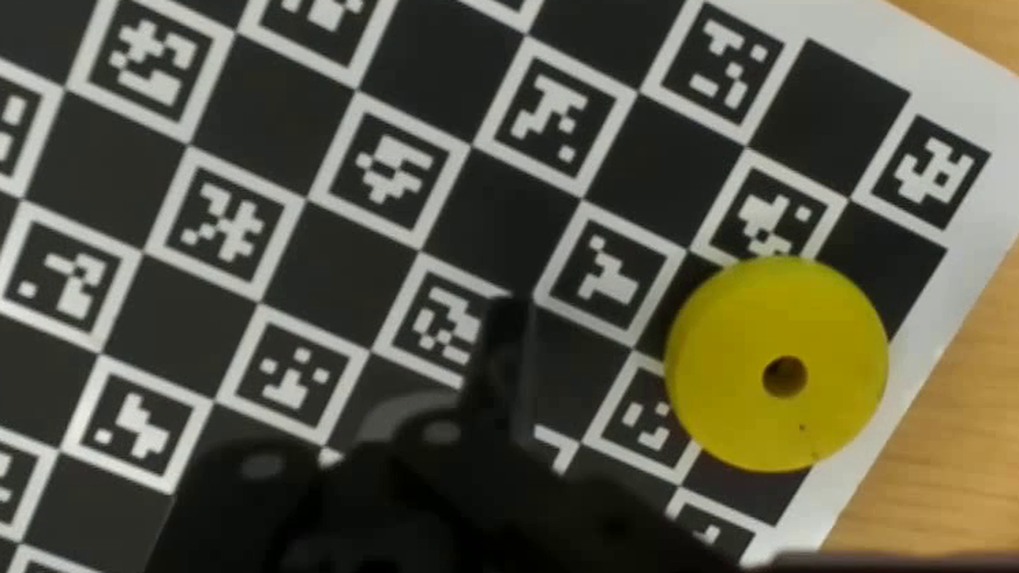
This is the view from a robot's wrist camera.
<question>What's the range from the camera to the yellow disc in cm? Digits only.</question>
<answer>17.4</answer>
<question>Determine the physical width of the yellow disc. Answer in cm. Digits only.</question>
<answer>3.7</answer>
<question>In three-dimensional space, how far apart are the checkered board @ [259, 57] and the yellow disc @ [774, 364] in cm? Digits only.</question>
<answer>9.9</answer>
